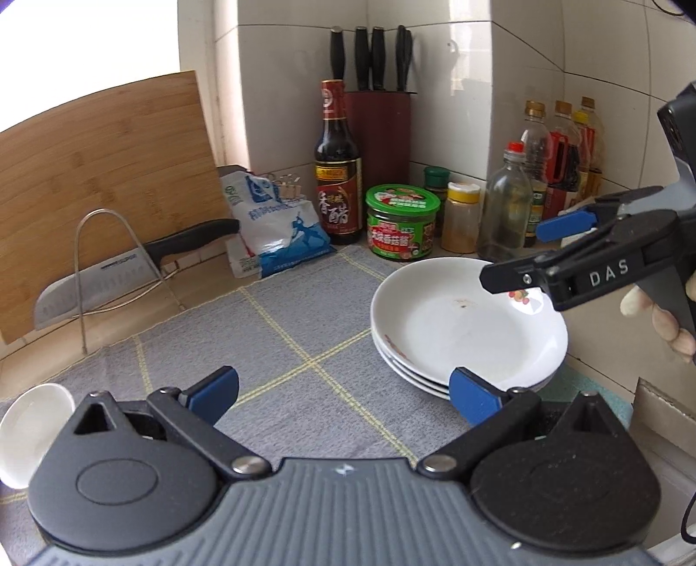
Next, the distance between point (x=253, y=290) and the grey mat near (x=279, y=348). Tell me briefly. Around 11.4cm.
Distance between the green-lidded jar near (x=401, y=221) and point (x=369, y=389) please
Tell me briefly. That's roughly 23.2cm.
Depth estimate for the grey mat near (x=279, y=348), please. Tell me briefly. About 31.1cm from the camera.
What distance separates point (x=201, y=36) from point (x=245, y=143)? Tell me briefly. They're about 22.9cm apart.
dist point (x=546, y=130) to point (x=550, y=264)? Tell me briefly. Looks like 39.5cm.
Let me know whether the green-lidded jar near (x=401, y=221) is farther from the camera than 18cm. Yes or no? Yes.
Report the depth value at point (x=253, y=290). Tell me briefly. 39.6cm from the camera.
Which is farther from the spot the photo was taken from, point (x=546, y=130) or point (x=369, y=389)? Tell me briefly. Point (x=546, y=130) is further away.
